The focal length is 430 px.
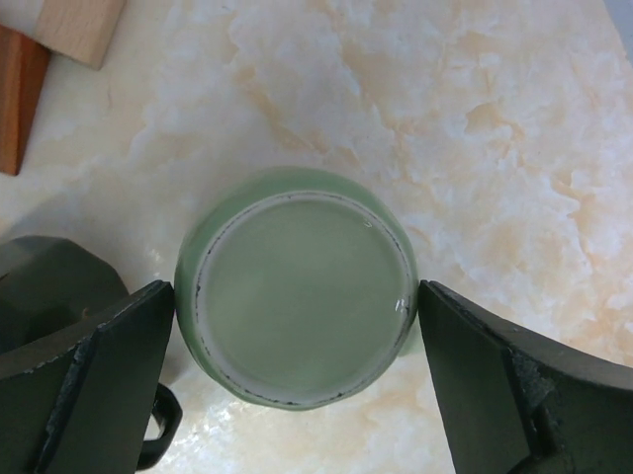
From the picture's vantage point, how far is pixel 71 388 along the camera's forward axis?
0.258 feet

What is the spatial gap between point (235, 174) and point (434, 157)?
0.346ft

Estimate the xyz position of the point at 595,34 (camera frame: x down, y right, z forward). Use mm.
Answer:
(-111, 152, 239)

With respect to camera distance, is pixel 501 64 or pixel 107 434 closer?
pixel 107 434

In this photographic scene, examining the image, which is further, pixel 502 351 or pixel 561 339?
pixel 561 339

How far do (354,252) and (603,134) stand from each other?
0.651 feet

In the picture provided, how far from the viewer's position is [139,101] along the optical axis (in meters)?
0.198

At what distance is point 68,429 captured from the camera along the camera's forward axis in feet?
0.255

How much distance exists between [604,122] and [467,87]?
8.7cm

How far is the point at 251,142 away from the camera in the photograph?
211mm

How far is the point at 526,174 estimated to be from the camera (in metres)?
0.243

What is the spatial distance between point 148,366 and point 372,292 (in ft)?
0.235

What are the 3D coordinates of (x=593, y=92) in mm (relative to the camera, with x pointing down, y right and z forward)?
(-81, 154, 244)

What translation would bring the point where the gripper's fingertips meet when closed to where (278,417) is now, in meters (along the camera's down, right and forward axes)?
(0.080, -0.014, 0.085)

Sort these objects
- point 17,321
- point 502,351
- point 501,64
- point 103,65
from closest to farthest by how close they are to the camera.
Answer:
point 502,351 < point 17,321 < point 103,65 < point 501,64

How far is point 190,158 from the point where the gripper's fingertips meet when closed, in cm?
9.7

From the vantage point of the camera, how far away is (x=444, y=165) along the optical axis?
233 millimetres

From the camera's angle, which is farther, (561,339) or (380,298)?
(561,339)

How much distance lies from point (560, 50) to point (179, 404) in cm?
27.0

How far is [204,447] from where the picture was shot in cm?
22.8

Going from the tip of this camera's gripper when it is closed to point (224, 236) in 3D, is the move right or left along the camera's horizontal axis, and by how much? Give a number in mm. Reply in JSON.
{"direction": "left", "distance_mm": 20}

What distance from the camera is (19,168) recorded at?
190mm

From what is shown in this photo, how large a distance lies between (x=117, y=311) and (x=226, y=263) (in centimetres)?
3.4

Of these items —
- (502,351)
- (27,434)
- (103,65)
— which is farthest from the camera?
(103,65)

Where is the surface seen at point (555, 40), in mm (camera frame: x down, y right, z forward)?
(-106, 128, 235)

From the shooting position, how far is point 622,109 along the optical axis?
9.79 inches

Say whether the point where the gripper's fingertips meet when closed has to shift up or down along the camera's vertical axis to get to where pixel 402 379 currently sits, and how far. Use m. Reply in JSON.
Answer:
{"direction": "down", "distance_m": 0.062}
